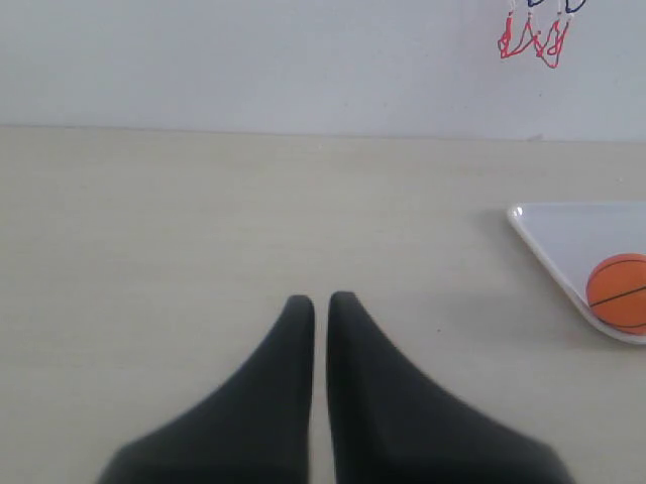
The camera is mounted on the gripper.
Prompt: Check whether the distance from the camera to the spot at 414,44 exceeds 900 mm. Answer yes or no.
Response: no

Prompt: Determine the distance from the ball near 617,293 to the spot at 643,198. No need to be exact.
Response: around 275 mm

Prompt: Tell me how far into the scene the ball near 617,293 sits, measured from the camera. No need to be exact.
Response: around 382 mm

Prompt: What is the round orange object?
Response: It is a small basketball with dark lines.

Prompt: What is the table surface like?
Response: Plain, smooth and pale beige

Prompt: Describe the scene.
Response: Two dark gripper fingers reach over a mostly bare, pale tabletop with a light wall behind it. At the right edge, an orange ball with dark lines rests on a flat, pale board with a raised rim. Part of a red, white and blue net hangs at the top right.

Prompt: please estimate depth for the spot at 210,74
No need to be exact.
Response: around 649 mm

